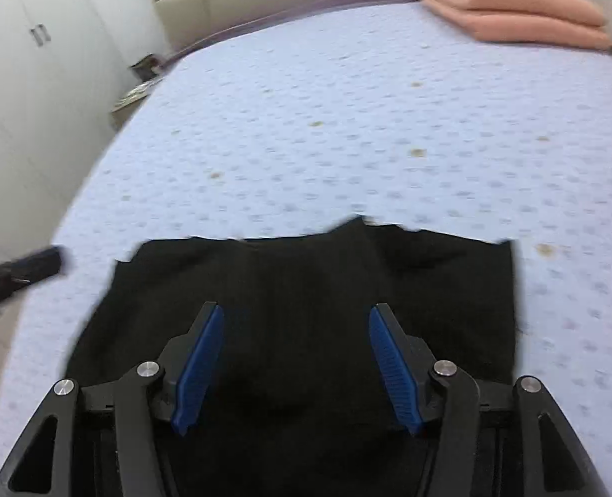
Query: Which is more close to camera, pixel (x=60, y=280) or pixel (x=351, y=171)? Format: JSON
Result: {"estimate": "pixel (x=351, y=171)"}
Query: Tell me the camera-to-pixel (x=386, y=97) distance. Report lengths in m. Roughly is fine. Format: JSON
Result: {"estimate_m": 0.51}
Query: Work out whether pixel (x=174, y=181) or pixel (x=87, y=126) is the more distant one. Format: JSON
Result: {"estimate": "pixel (x=87, y=126)"}
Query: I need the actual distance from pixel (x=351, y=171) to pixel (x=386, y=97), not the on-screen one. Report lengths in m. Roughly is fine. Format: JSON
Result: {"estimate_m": 0.21}
